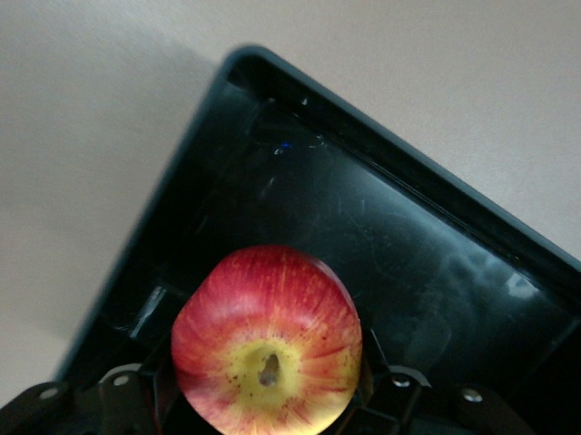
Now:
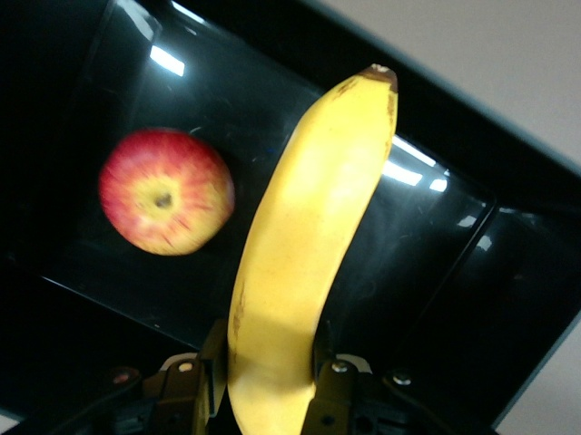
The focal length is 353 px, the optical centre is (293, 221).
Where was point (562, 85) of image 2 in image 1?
out of view
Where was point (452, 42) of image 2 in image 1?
[565, 171]
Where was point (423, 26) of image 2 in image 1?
[540, 155]
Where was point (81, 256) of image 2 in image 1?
hidden
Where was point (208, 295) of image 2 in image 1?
hidden
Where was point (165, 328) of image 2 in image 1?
hidden
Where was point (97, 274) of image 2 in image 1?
hidden
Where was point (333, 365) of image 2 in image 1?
on the gripper
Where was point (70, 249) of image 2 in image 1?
hidden
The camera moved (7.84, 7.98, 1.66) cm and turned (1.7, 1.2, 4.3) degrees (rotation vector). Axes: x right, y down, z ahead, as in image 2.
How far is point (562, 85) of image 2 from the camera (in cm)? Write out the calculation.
Same point in image 1: out of view, so can't triangulate
Depth by eye: about 24.6 cm
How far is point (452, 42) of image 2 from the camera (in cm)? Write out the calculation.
Same point in image 1: (565, 171)
Lens distortion: small
Without the rotation = (565, 171) rotated by (-1.7, -1.2, -4.3) degrees = (548, 163)
Disparity in y = 163 - 42 = 121 px
Pixels from centre = 163 - 221 = -58 px
Depth = (focal length * move down - pixels from centre * move ahead) / disparity = (353 * 7.98 - (-58) * 1.66) / 121 = (2816.94 - (-96.28)) / 121 = 2913.22 / 121 = 24.1 cm
